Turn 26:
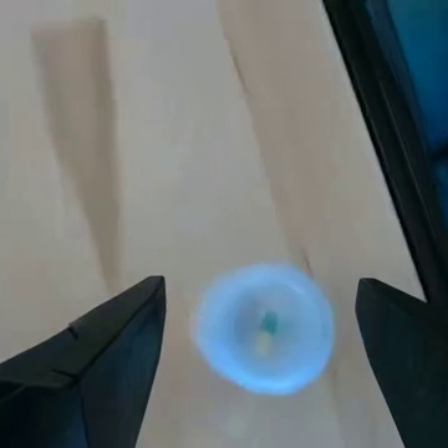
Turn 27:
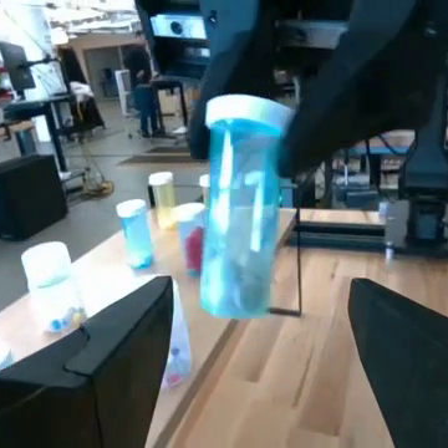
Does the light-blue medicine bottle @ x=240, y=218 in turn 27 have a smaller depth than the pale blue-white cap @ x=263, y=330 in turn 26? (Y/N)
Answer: Y
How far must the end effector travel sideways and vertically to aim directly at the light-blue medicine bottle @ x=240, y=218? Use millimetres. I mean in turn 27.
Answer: 8 millimetres left, then 16 millimetres up
